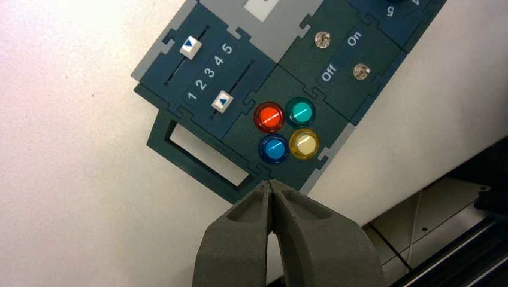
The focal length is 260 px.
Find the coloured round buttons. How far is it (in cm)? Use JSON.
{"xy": [269, 117], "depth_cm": 26.3}
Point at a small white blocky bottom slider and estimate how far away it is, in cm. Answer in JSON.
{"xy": [222, 102], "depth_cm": 26.0}
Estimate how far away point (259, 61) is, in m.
0.27
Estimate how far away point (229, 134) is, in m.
0.27
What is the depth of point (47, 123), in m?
0.33
